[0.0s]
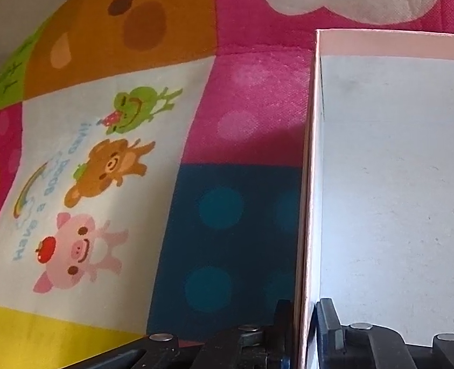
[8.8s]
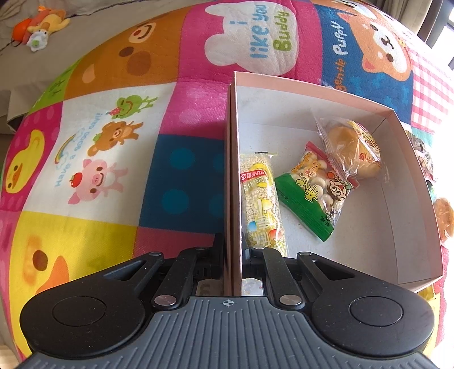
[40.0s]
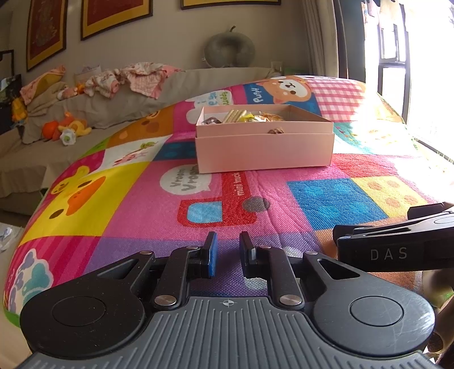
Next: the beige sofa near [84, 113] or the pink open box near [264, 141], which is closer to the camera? The nearer one is the pink open box.
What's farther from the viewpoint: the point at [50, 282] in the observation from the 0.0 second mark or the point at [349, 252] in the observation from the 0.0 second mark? The point at [50, 282] in the observation from the 0.0 second mark is more distant.
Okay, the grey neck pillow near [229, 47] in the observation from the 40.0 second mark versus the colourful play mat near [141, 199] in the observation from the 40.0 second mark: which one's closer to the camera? the colourful play mat
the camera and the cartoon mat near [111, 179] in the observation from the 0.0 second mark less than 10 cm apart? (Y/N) N
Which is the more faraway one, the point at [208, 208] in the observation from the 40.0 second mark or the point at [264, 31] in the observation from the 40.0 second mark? The point at [264, 31] in the observation from the 40.0 second mark lies farther out.
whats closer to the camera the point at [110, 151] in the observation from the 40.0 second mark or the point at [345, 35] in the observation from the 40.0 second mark The point at [110, 151] in the observation from the 40.0 second mark, it seems.
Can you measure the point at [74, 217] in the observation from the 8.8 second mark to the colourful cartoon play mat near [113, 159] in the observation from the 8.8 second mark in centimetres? Just about 7.0 cm.
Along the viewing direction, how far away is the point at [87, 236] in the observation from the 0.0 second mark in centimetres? I'd estimate 22.3 cm.
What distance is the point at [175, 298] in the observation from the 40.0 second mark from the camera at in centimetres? It's about 6.0 cm away.
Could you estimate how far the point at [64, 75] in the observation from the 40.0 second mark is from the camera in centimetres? Approximately 115.5 cm.
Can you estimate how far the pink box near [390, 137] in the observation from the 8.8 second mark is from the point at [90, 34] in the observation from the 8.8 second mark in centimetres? I get 49.6 cm.
